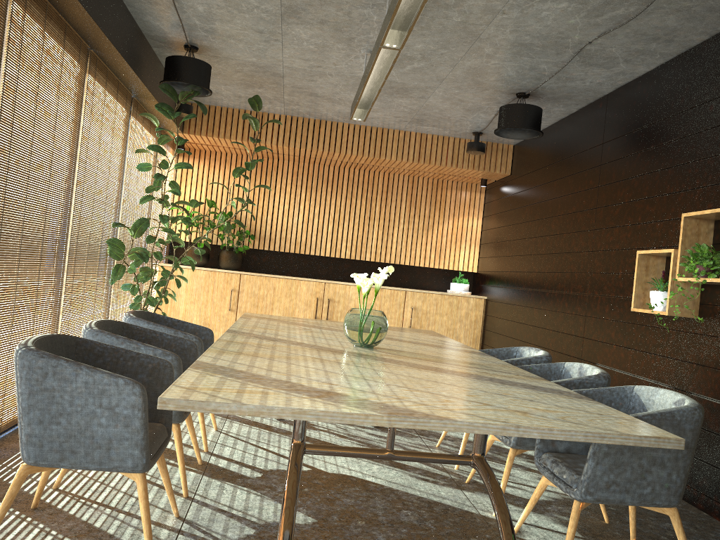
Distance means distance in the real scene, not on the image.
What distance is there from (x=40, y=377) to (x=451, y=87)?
5231mm

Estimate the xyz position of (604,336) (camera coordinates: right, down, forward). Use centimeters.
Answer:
(231, 63, 591)

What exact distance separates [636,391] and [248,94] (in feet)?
19.4

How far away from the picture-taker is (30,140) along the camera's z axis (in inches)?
171

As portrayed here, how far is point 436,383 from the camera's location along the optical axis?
2860 mm

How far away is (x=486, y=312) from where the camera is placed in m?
9.44

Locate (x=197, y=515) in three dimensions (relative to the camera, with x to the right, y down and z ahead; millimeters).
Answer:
(-880, 1331, 3387)

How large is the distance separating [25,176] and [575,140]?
216 inches

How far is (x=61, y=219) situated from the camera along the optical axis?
5060 mm

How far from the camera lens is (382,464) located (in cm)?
466

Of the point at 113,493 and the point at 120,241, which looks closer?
the point at 113,493

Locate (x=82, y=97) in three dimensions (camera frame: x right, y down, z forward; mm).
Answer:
(-2334, -1452, 5246)

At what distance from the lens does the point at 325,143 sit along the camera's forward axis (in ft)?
28.5

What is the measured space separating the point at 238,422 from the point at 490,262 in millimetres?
5275

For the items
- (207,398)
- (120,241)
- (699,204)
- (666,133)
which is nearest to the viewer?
(207,398)

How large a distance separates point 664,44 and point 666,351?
97.1 inches

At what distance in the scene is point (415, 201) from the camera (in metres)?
10.2

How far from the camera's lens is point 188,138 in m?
8.75

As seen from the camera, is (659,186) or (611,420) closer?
(611,420)

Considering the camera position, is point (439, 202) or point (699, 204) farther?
point (439, 202)

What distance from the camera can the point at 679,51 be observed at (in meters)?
5.13

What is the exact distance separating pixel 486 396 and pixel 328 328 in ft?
8.49

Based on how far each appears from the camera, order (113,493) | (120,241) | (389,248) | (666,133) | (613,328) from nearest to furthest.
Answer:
(113,493), (666,133), (613,328), (120,241), (389,248)
